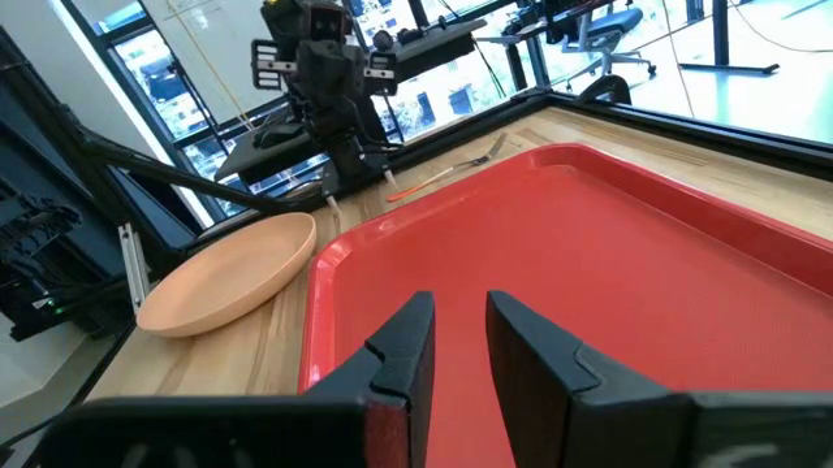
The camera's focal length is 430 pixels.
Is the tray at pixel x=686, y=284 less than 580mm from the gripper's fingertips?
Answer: Yes
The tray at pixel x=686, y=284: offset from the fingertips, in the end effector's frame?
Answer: Right: 171mm, down: 80mm, forward: 167mm
